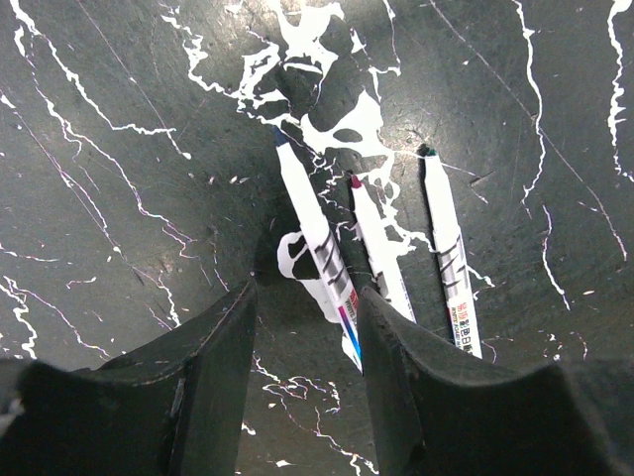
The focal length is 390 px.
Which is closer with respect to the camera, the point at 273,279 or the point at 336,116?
the point at 336,116

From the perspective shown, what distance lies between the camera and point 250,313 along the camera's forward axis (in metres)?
0.13

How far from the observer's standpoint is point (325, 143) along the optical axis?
13.4 cm

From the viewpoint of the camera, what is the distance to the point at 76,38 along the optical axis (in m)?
0.12

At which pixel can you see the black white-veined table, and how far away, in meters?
(120, 198), 0.140 meters

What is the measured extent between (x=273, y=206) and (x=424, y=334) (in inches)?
2.87

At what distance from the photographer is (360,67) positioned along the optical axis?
0.409ft

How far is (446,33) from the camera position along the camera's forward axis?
121mm

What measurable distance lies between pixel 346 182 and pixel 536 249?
8.3cm

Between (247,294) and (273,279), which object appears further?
(273,279)

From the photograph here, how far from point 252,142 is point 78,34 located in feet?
0.20

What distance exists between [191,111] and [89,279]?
0.08 m

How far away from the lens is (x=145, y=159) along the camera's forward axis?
0.441 feet

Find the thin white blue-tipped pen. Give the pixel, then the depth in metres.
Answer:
(312,233), 0.148 metres

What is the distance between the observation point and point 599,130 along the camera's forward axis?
136mm

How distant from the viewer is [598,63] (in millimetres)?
126

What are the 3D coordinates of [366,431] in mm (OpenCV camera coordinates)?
(28, 97, 195)

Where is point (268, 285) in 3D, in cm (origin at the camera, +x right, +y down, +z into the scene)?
(-1.7, 1.8, 15.7)

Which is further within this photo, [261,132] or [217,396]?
[261,132]
